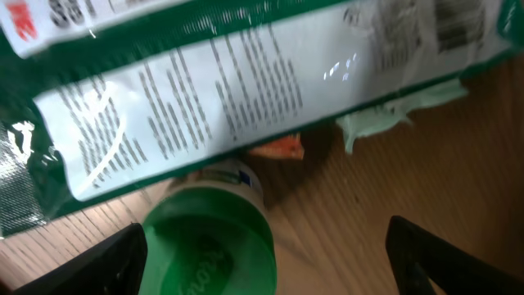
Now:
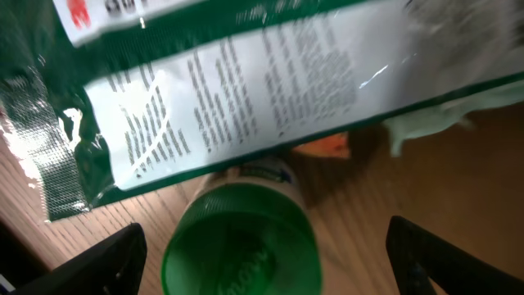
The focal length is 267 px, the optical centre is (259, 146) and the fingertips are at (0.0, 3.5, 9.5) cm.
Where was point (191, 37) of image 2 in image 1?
[141, 48]
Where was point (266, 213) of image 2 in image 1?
[223, 214]
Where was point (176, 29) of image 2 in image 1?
[125, 40]
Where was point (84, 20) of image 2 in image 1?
[30, 31]
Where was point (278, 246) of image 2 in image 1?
[234, 246]
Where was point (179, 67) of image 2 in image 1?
[131, 78]
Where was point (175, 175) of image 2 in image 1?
[133, 183]
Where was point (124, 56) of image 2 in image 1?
[74, 68]
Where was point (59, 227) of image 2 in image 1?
[18, 243]
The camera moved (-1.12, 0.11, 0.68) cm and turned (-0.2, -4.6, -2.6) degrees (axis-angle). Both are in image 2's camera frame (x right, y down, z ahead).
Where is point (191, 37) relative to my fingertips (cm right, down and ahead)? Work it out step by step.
Same point in image 1: (141, 48)
Lens distortion: small
Without the rotation = (141, 48) rotated by (0.2, 4.6, 2.6) degrees = (170, 45)
Shift in x = 170 - 191 = -21 px
Pixels from centre = 170 - 259 = -89 px
Depth = (focal length * move right - pixels from centre * move ahead) / shift = (267 * (-1.12) - (-89) * 0.68) / (-21) = (-299.04 - (-60.52)) / (-21) = -238.52 / (-21) = 11.4 cm
Right of the camera = (x - centre x) * depth / focal length = (191 - 259) * 11.4 / 267 = -2.9 cm
Down from the camera = (y - centre y) * depth / focal length = (37 - 146) * 11.4 / 267 = -4.7 cm
From the fingertips = (right, down, depth) - fingertips = (-2.9, -4.7, 11.4) - (0.0, 3.5, 9.5) = (-2.9, -8.2, 1.9) cm
Would the fingertips close on that exact spot? no
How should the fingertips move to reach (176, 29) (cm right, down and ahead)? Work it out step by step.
Same point in image 1: (125, 40)
Lens distortion: small
Without the rotation = (125, 40) rotated by (0.2, 4.6, 2.6) degrees = (155, 37)
Shift in x = 155 - 176 = -21 px
Pixels from centre = 155 - 259 = -104 px
Depth = (focal length * move right - pixels from centre * move ahead) / shift = (267 * (-1.12) - (-104) * 0.68) / (-21) = (-299.04 - (-70.72)) / (-21) = -228.32 / (-21) = 10.9 cm
Right of the camera = (x - centre x) * depth / focal length = (176 - 259) * 10.9 / 267 = -3.4 cm
Down from the camera = (y - centre y) * depth / focal length = (29 - 146) * 10.9 / 267 = -4.8 cm
From the fingertips = (right, down, depth) - fingertips = (-3.4, -4.8, 10.9) - (0.0, 3.5, 9.5) = (-3.4, -8.3, 1.4) cm
Would the fingertips close on that exact spot? no
